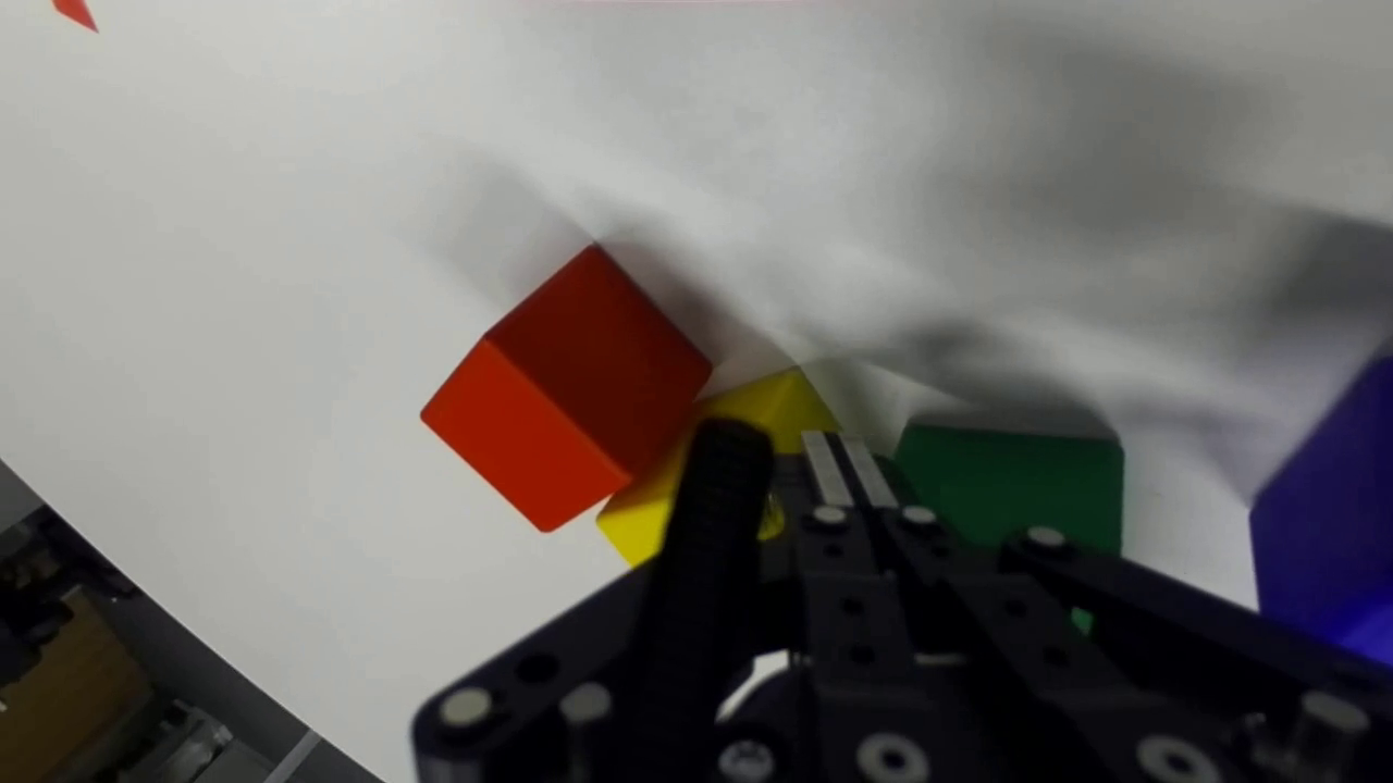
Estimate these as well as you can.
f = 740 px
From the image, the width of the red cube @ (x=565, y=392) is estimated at 68 millimeters.
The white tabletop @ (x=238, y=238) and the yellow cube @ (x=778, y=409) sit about 227 millimeters from each other.
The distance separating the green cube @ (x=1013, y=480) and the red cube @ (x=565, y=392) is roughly 108 millimeters.
